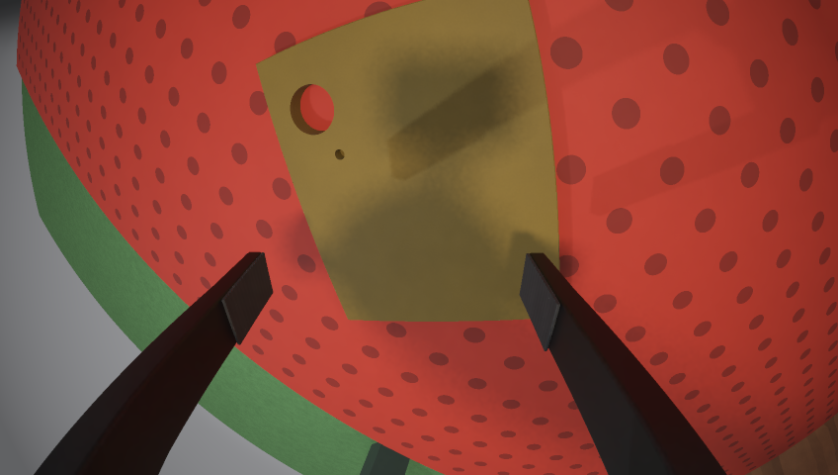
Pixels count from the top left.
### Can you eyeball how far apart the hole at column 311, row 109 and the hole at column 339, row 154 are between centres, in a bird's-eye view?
about 2.6 centimetres

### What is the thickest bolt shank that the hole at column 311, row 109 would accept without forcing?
about 2.5 centimetres

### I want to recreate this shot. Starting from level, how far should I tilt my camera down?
about 57°

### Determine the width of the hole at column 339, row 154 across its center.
about 0.5 centimetres

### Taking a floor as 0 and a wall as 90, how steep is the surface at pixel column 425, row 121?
about 0°

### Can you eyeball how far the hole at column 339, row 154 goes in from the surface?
about 0.6 centimetres

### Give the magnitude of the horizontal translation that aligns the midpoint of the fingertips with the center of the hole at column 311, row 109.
about 7.7 centimetres

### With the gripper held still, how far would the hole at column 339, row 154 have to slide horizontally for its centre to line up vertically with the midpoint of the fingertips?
about 5.2 centimetres

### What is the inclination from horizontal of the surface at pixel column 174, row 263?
about 0°

